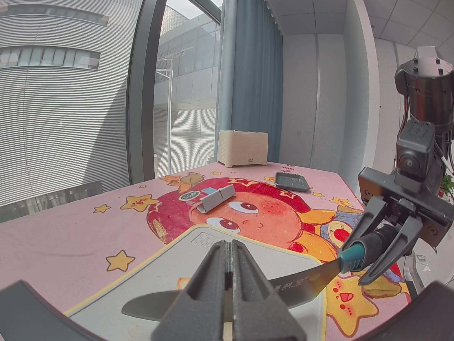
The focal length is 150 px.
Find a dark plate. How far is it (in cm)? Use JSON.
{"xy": [292, 181], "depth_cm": 48.0}
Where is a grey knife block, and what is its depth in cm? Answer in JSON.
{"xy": [217, 199], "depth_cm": 31.4}
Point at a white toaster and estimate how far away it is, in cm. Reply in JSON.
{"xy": [242, 146], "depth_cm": 64.5}
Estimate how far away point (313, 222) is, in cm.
25.9
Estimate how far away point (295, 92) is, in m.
2.515
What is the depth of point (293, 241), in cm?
21.0
